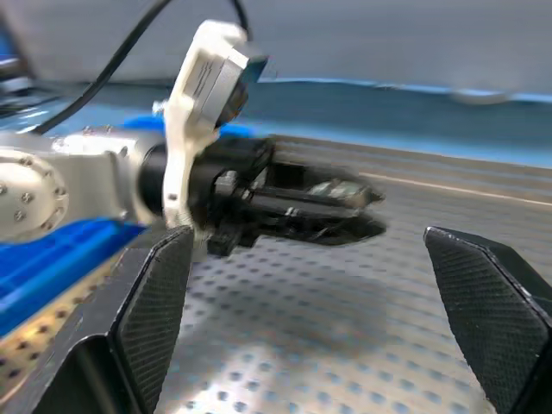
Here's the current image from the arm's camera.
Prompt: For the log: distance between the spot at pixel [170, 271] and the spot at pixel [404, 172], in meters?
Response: 0.370

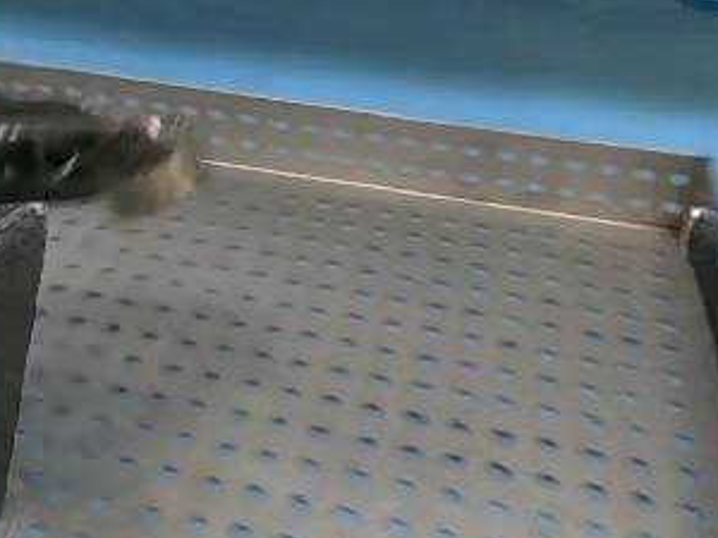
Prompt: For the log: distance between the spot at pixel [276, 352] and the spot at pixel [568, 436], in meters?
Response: 0.103

